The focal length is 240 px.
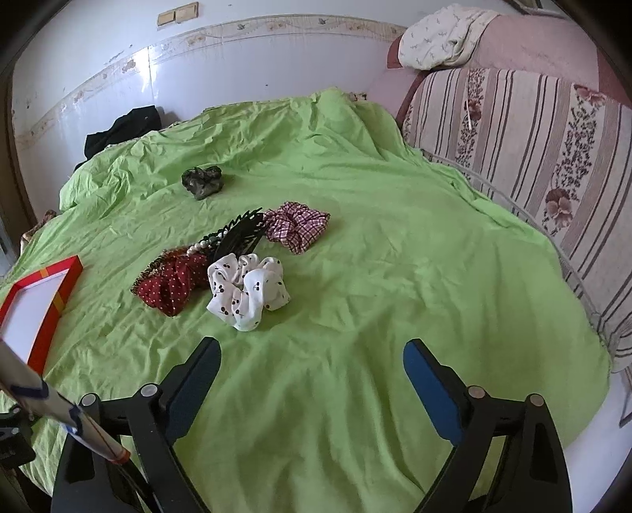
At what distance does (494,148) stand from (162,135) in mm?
798

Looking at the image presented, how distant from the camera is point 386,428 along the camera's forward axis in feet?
0.443

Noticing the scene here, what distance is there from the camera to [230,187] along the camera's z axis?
0.500 meters

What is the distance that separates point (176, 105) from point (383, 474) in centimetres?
109.1

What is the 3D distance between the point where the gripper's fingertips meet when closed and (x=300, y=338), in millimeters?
76

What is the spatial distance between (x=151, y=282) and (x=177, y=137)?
1.653 ft

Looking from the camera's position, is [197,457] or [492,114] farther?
[492,114]

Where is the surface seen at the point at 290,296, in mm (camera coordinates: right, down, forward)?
(-21, 24, 237)

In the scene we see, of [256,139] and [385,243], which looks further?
[256,139]

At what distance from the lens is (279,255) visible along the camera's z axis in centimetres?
29.9

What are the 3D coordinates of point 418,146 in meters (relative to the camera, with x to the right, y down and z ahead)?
(0.278, -0.326, 0.526)

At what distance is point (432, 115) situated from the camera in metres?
0.454

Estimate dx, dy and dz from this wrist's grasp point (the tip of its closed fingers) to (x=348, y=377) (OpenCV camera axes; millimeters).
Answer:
(25, 41, 36)

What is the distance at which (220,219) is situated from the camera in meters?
0.387

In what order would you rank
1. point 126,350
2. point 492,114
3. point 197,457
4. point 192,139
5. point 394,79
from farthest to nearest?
point 394,79 → point 192,139 → point 492,114 → point 126,350 → point 197,457

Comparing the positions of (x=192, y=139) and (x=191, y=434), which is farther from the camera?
(x=192, y=139)

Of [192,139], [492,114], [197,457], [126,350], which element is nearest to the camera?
[197,457]

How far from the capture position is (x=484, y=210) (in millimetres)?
343

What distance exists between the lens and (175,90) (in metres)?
0.612

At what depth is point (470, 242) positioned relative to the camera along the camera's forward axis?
289 millimetres

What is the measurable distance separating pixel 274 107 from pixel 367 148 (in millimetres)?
294

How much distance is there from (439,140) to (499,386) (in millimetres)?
539

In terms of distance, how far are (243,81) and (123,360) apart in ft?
3.046

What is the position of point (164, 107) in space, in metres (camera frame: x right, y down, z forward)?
(-0.565, -0.633, 0.642)

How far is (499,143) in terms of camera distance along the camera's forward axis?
0.959 ft

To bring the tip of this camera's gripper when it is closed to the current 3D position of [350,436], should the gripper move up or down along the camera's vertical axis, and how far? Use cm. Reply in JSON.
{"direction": "down", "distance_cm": 7.3}

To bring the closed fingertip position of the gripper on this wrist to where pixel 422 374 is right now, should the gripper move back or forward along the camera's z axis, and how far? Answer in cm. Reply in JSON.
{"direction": "back", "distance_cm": 4.3}
